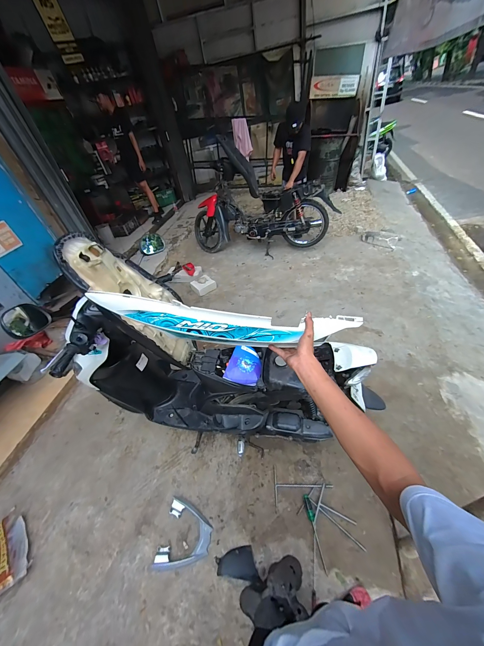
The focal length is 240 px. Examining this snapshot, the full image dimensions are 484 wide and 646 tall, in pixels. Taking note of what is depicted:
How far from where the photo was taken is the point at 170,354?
103.0 cm

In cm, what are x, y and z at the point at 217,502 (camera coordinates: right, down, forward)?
(-12.6, 93.4, 127.2)

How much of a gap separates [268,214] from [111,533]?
9.348 feet

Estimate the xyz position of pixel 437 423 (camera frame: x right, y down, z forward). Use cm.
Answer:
(113.9, 58.6, 142.4)

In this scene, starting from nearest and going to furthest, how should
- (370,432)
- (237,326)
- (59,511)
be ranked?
(370,432), (237,326), (59,511)

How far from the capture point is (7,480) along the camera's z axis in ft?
4.59

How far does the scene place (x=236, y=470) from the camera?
1377 mm

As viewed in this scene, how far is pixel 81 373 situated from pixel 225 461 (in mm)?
907

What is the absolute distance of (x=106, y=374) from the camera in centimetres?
115.8

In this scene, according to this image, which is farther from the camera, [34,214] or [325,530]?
[34,214]

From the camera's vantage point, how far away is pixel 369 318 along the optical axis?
7.036 ft

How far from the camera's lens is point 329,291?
95.26 inches

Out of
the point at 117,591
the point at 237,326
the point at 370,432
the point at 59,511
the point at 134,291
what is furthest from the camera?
the point at 59,511

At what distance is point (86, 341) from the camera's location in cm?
86.9

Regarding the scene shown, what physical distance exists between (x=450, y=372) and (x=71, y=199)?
11.163 feet

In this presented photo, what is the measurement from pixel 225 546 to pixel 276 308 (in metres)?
1.74

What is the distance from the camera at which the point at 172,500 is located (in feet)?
4.19

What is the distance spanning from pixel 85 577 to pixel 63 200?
2.67 metres

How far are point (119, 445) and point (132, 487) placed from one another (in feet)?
0.90

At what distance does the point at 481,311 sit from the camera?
210.1 cm

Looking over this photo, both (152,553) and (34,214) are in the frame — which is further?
(34,214)

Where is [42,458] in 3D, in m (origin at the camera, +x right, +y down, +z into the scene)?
(-1.232, 0.839, 1.509)

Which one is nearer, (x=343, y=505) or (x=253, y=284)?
(x=343, y=505)
